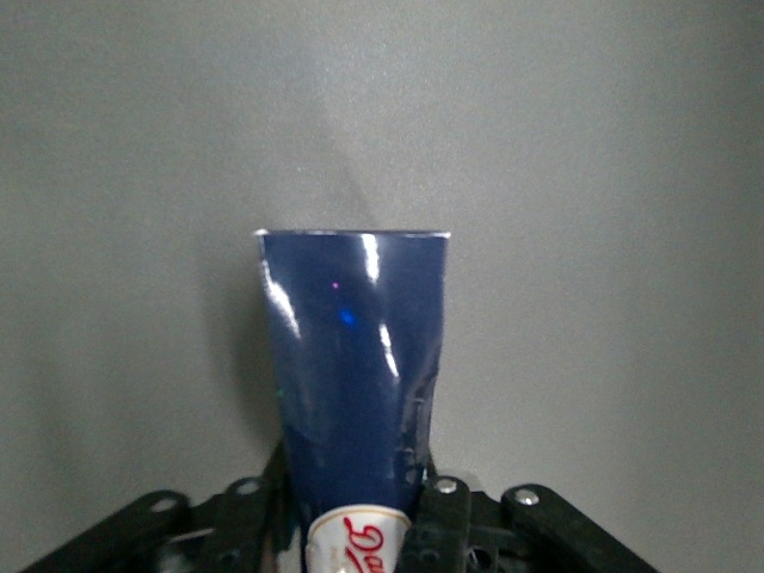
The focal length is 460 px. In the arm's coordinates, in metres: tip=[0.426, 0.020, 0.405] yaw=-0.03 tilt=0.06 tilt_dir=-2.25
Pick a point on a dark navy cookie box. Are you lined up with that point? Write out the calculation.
Dark navy cookie box: at (356, 357)
Spot straight below the gripper: (351, 440)
Error right in the picture ~ 0.008 m
Error up in the picture ~ 0.048 m
Picture right, in the arm's axes = (cos(yaw), sin(yaw)) = (cos(-0.03), sin(-0.03)) = (1.000, -0.030)
Picture up, in the arm's axes = (-sin(yaw), cos(yaw)) = (0.030, 1.000)
Move = error right * picture right + error up * picture up = 0.008 * (1.000, -0.030) + 0.048 * (0.030, 1.000) = (0.009, 0.048) m
Target = tip + move = (0.426, 0.020) + (0.009, 0.048) = (0.435, 0.068) m
Distance to move = sqrt(0.009**2 + 0.048**2) = 0.049 m
Lined up (within 0.02 m)? 0.049 >= 0.02, so no
